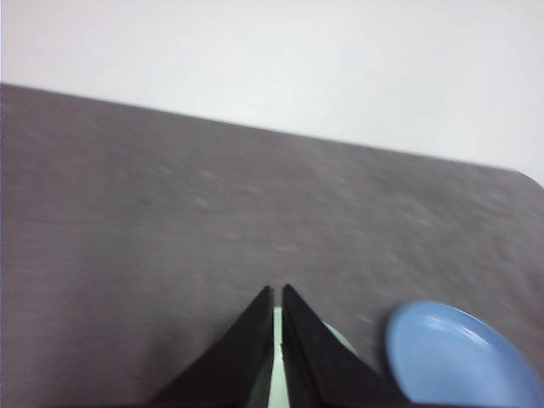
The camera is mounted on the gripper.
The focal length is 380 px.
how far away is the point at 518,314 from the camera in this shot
603 millimetres
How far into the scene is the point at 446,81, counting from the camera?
872 millimetres
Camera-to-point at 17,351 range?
328 millimetres
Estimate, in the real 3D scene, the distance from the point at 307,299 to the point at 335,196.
263 millimetres
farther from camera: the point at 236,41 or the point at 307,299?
the point at 236,41
